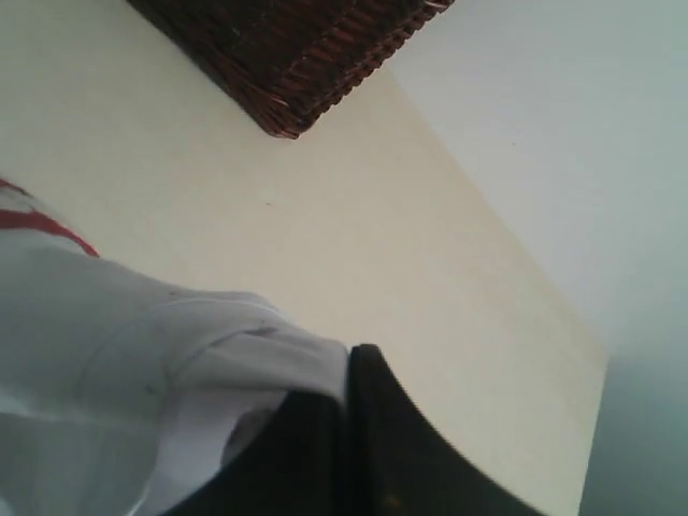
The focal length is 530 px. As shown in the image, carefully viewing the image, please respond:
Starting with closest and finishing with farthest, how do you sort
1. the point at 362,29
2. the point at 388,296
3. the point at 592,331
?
the point at 362,29, the point at 388,296, the point at 592,331

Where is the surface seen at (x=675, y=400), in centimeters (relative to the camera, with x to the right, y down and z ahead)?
(45.5, 22.3, 73.0)

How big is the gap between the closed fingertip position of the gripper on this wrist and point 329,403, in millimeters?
30

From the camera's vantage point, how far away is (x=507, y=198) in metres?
0.694

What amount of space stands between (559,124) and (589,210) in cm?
11.5

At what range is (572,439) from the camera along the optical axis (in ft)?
2.075

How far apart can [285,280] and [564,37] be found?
38.5 cm

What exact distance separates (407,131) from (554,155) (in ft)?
0.575

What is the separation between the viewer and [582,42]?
550 millimetres

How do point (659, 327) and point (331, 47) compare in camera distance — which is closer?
point (331, 47)

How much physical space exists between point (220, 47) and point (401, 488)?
1.510 ft

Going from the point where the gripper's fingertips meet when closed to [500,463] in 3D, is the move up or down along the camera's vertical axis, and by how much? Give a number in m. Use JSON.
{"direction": "down", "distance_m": 0.200}

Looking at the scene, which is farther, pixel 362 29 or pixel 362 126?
pixel 362 126

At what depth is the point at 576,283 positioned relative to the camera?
712 millimetres

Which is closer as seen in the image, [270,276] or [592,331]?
[270,276]

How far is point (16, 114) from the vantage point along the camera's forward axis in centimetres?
37.5

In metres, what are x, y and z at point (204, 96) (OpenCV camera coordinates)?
(-0.126, -0.129, 0.487)

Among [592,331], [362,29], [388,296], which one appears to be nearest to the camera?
[362,29]

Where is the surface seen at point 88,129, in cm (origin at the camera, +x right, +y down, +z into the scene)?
(-19.1, -8.1, 40.3)

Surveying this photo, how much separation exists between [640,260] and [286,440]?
2.224 feet

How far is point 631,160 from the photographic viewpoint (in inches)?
23.16

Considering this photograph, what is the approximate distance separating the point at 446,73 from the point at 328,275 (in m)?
0.310

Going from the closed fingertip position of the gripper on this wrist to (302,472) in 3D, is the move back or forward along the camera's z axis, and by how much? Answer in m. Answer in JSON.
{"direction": "back", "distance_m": 0.050}

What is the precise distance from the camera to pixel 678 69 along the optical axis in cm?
51.8

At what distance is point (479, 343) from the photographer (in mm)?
600

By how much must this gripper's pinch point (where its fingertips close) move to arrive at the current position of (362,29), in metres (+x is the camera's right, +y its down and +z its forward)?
(0.015, -0.185, 0.272)

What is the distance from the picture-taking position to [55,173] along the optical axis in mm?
375
